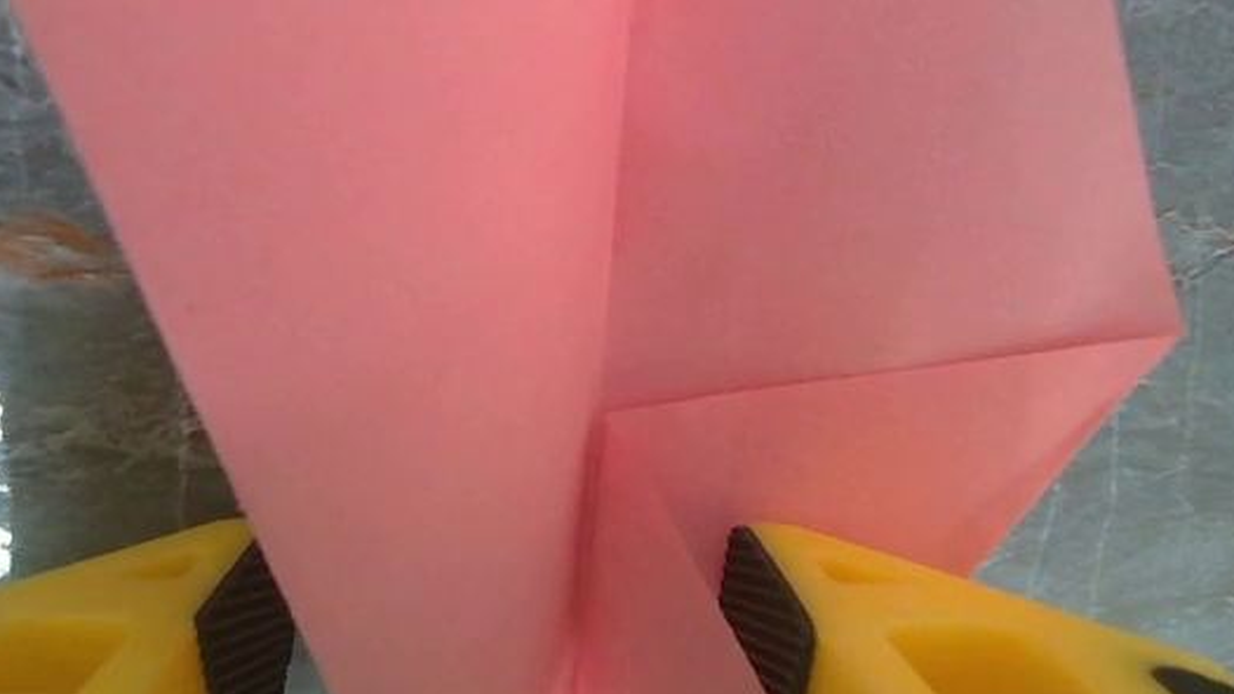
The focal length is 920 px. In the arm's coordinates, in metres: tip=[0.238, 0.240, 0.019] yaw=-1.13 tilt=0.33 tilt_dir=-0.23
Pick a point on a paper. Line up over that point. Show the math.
Paper: at (584, 69)
Where the gripper would land: (499, 528)
Offset right in the picture ~ 0.009 m
Offset up in the picture ~ 0.050 m
Picture right, in the arm's axes = (cos(yaw), sin(yaw)) = (cos(-1.13), sin(-1.13)) = (0.427, -0.904)
Picture up, in the arm's axes = (-sin(yaw), cos(yaw)) = (0.904, 0.427)
Move = offset right * picture right + offset up * picture up = 0.009 * (0.427, -0.904) + 0.050 * (0.904, 0.427) = (0.049, 0.013) m
Target = tip + move = (0.238, 0.240) + (0.049, 0.013) = (0.287, 0.253) m
Distance to move = sqrt(0.049**2 + 0.013**2) = 0.051 m
Lined up to begin with (within 0.02 m)? 0.051 >= 0.02, so no
